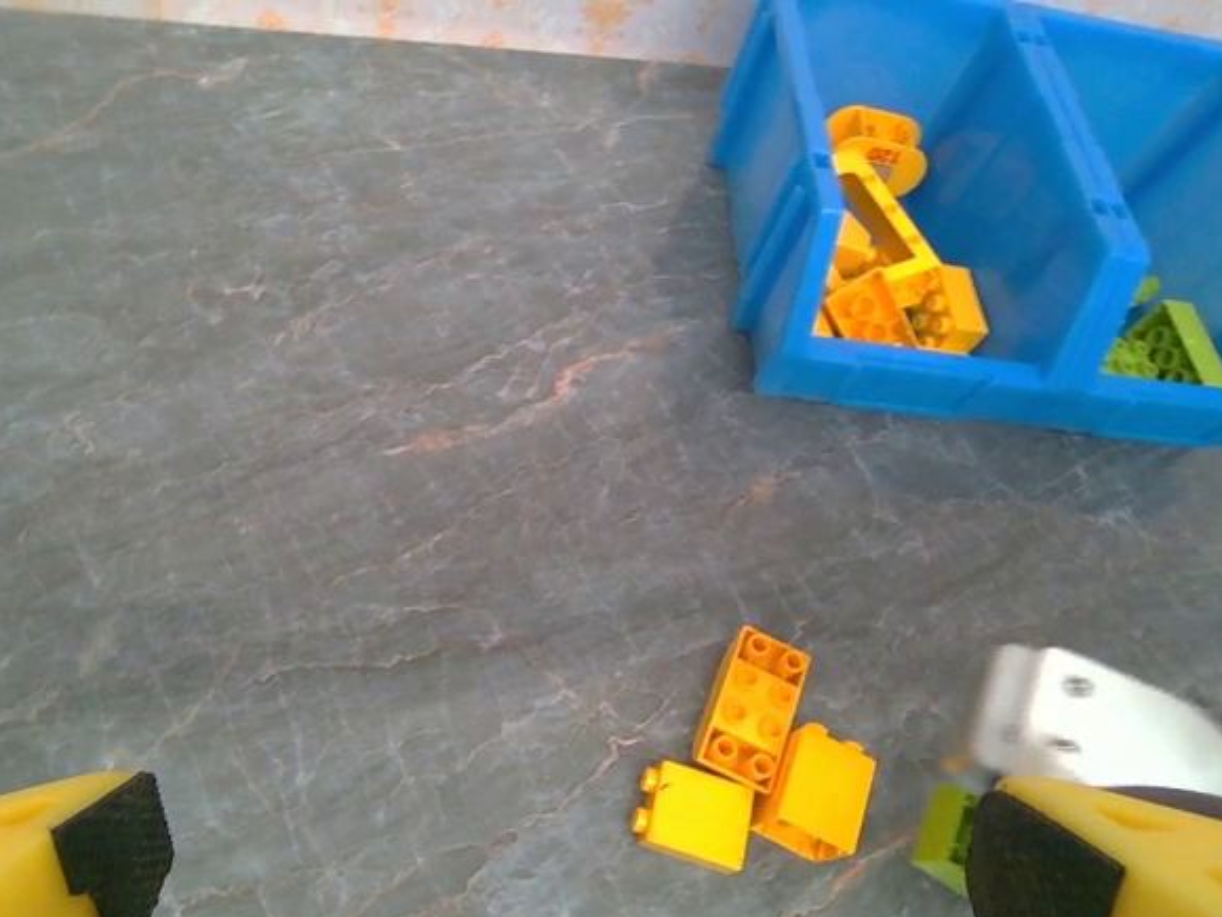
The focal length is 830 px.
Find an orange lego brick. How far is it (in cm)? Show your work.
Pixel: (814, 806)
Opposite edges: (794, 849), (847, 742)
Apparent size = √((847 - 794)² + (849 - 742)²) = 119 px
True size ≈ 4.7 cm
Depth = focal length × true size / apparent size = 830 × 4.7 / 119 = 32.8 cm
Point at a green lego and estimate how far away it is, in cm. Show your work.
Pixel: (944, 831)
Opposite edges: (938, 879), (949, 785)
Apparent size = √((949 - 938)² + (879 - 785)²) = 95 px
True size ≈ 3.6 cm
Depth = focal length × true size / apparent size = 830 × 3.6 / 95 = 31.5 cm
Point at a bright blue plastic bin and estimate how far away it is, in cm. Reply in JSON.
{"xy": [1020, 205], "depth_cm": 43.9}
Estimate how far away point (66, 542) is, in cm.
34.0
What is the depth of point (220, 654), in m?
0.33
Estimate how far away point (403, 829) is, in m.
0.31
